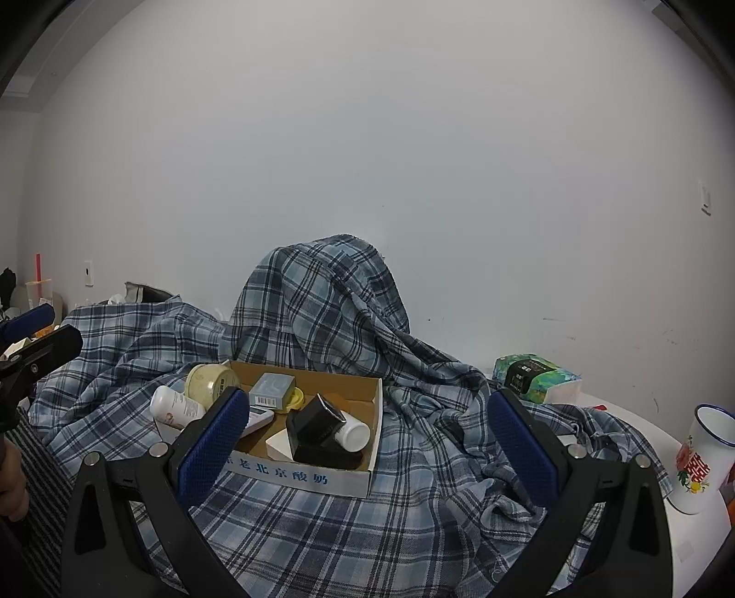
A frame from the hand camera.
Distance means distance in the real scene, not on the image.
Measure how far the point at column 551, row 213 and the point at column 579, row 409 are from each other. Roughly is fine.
About 0.37m.
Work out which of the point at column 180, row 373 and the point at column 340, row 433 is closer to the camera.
The point at column 340, row 433.
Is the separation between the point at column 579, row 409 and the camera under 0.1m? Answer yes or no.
No.
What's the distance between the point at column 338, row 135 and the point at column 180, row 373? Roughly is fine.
About 0.51m.
